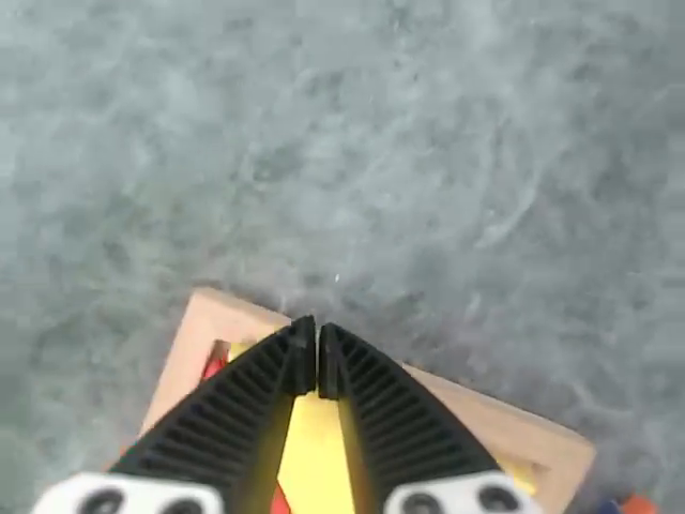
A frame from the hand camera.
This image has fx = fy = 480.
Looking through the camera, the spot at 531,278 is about 14.3 cm away.
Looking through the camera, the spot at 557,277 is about 14.3 cm away.
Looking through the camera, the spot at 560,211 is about 14.0 cm away.
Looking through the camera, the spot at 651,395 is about 15.0 cm away.
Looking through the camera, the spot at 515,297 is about 14.4 cm away.
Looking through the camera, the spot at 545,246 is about 14.2 cm away.
